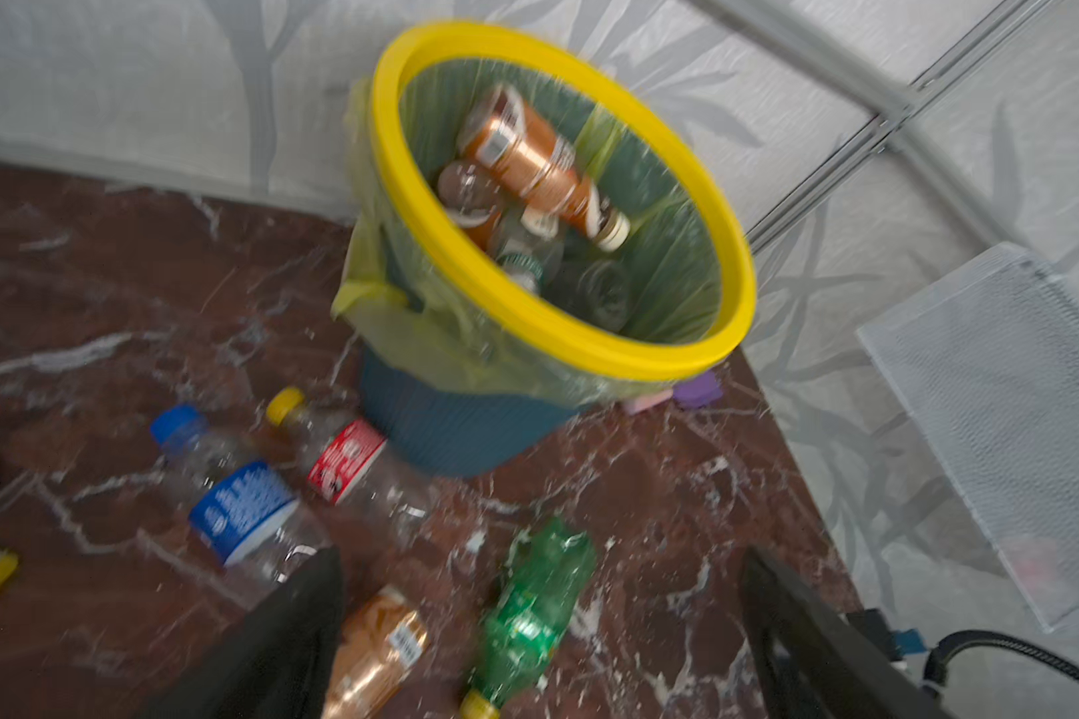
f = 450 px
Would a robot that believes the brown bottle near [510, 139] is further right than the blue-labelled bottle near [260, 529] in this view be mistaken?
no
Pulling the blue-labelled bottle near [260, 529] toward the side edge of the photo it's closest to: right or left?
left
